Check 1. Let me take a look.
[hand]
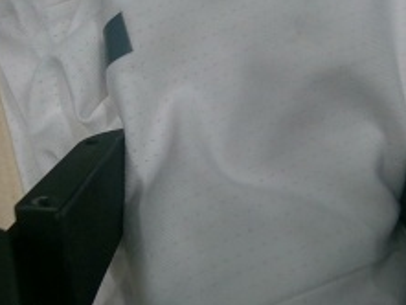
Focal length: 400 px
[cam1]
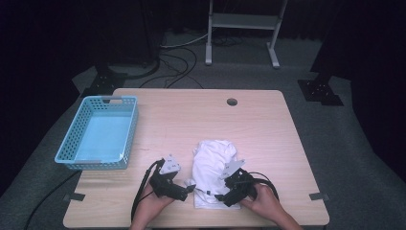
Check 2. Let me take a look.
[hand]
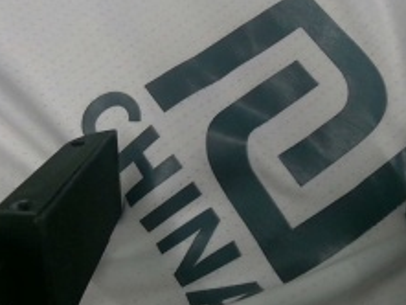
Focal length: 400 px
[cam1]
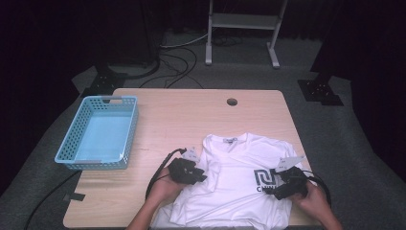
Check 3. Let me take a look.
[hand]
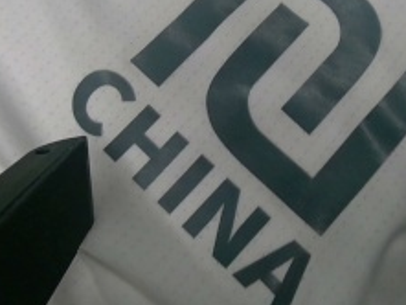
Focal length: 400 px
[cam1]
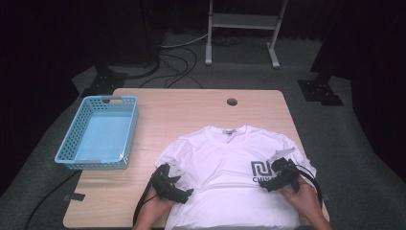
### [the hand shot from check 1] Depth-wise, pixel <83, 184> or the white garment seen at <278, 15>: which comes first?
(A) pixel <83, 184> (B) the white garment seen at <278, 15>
(A) pixel <83, 184>

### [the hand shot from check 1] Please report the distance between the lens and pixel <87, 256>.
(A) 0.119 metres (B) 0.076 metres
(B) 0.076 metres

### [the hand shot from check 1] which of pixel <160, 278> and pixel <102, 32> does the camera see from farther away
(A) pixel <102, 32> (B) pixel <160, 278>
(A) pixel <102, 32>

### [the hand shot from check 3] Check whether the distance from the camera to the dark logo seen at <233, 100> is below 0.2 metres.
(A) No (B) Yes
(B) Yes

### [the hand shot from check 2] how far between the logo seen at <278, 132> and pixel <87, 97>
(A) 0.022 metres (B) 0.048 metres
(B) 0.048 metres

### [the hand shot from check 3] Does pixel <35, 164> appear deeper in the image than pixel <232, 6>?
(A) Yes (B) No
(B) No

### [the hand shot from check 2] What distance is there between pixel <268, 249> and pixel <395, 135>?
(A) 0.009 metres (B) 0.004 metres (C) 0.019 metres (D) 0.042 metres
(D) 0.042 metres

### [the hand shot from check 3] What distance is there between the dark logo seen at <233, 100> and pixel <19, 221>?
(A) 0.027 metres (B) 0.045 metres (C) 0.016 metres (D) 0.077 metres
(D) 0.077 metres

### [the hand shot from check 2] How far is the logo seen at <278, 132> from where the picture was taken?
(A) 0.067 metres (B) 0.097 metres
(B) 0.097 metres

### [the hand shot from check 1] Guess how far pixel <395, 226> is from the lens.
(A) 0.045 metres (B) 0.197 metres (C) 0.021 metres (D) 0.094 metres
(D) 0.094 metres

